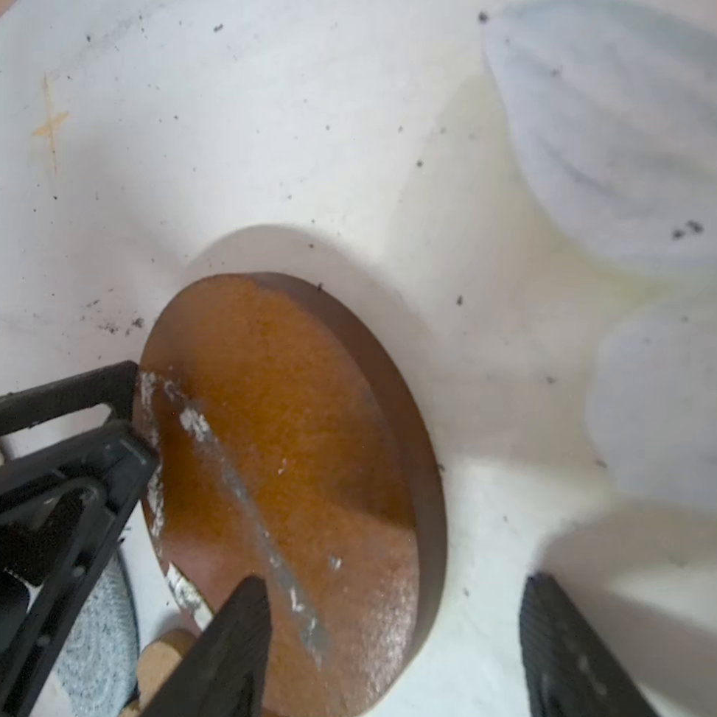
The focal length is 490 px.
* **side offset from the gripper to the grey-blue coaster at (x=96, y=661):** 0.126 m to the left
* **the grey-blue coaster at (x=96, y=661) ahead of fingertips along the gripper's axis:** 0.068 m
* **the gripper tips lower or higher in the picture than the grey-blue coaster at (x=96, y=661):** higher
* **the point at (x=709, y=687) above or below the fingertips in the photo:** below
